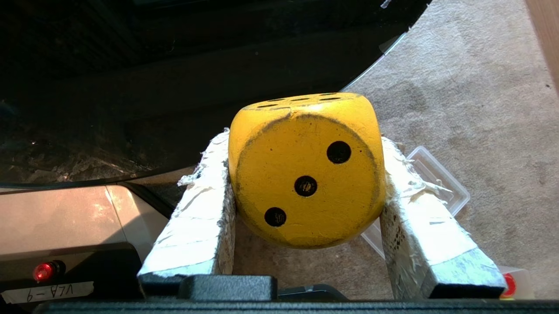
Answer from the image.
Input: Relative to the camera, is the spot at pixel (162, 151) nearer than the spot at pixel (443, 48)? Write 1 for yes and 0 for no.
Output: 1
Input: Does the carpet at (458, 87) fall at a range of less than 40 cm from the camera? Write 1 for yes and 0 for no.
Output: 0
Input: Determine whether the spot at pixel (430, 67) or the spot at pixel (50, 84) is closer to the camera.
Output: It looks like the spot at pixel (50, 84) is nearer.
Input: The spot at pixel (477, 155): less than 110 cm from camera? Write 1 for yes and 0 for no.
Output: 1
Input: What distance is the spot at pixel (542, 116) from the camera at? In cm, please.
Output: Approximately 70.4 cm.
